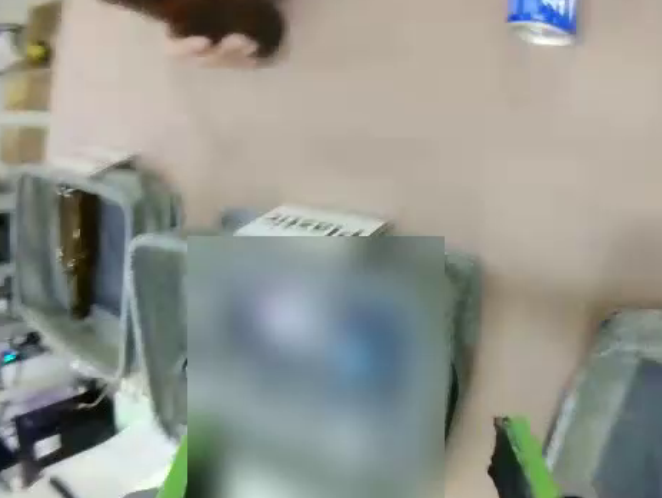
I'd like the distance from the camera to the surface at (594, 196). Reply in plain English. The camera's distance to the surface at (594, 196) comes out to 34.1 cm.
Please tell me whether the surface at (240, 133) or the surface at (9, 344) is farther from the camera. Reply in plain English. Of the surface at (240, 133) and the surface at (9, 344), the more distant from the viewpoint is the surface at (9, 344).
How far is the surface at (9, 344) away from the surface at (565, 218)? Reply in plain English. Going straight from the surface at (9, 344) to the surface at (565, 218) covers 258.3 cm.
